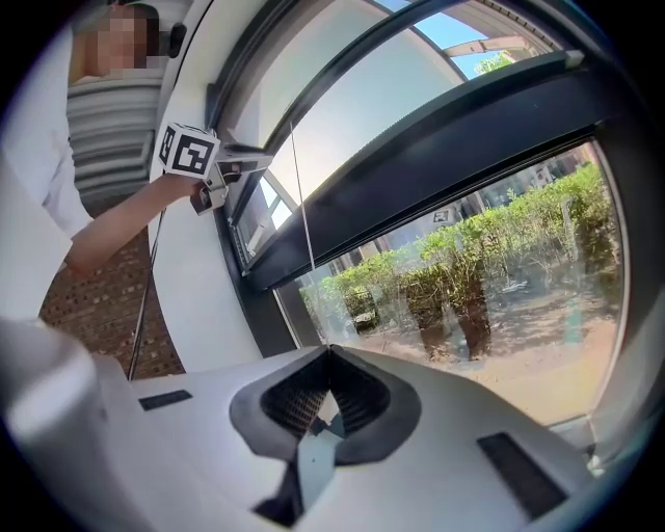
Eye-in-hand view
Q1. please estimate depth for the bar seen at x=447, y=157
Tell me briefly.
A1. The bar seen at x=447, y=157 sits about 12.1 centimetres away.

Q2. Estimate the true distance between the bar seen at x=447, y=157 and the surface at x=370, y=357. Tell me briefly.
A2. They're about 19.7 centimetres apart.

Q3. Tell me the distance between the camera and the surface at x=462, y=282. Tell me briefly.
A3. Looks like 106.2 centimetres.

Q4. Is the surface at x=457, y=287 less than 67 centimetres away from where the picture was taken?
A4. No

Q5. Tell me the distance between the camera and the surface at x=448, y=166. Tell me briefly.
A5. It's about 12.4 centimetres away.

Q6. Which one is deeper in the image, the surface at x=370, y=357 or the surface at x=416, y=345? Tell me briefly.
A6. The surface at x=416, y=345, by depth.

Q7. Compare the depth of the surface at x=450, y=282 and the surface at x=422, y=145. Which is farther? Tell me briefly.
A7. I think the surface at x=450, y=282.

